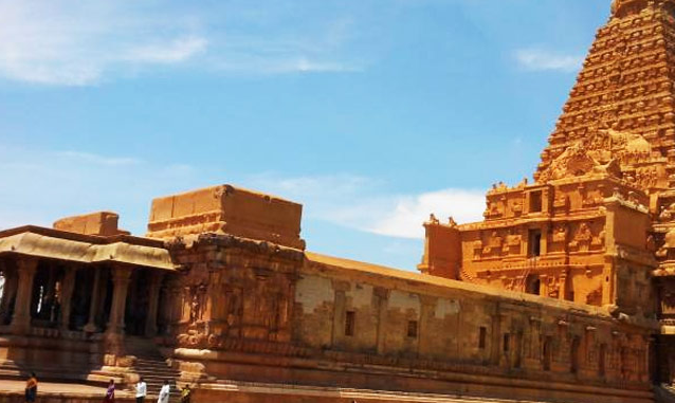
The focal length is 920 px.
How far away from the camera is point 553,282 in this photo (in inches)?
1962

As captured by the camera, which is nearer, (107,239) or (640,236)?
(107,239)

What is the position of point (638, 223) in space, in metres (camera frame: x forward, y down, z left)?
(49.13, 1.20, -16.20)

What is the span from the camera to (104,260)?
31.5m

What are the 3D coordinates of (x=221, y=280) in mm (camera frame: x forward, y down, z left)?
(31043, 2674, 3902)

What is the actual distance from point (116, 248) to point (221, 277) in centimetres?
393

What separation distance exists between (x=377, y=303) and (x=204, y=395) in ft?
29.7

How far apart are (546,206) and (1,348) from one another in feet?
102

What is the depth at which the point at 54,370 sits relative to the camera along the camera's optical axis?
30.4 metres

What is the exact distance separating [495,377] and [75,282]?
18.3m

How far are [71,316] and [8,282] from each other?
99.2 inches

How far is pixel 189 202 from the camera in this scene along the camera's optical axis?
112 feet

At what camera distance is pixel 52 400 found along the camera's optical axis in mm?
24131

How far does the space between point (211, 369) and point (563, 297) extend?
81.9 ft

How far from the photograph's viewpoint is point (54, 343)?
30931mm

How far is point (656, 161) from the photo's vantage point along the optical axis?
177ft

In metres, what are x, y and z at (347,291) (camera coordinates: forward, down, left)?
(35.10, 3.44, -0.39)

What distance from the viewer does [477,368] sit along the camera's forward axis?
39.6 m

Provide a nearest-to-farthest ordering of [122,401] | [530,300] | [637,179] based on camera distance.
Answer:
[122,401], [530,300], [637,179]

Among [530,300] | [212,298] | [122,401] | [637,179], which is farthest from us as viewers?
[637,179]

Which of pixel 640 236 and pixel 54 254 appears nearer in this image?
pixel 54 254

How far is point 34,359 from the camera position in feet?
99.8

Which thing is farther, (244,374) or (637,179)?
(637,179)
